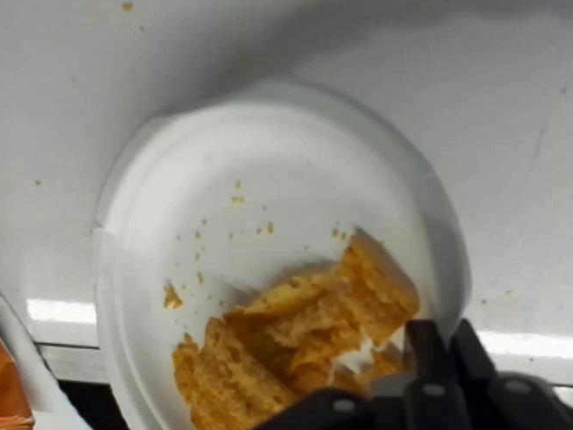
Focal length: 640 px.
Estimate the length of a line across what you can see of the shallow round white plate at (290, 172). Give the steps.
Physical size ≈ 11.5 cm
Opposite edges: (98, 329), (428, 164)
Apparent size = √((428 - 98)² + (329 - 164)²) = 369 px
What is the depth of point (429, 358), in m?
0.146
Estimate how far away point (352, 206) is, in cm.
17.8
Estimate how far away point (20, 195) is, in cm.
25.7
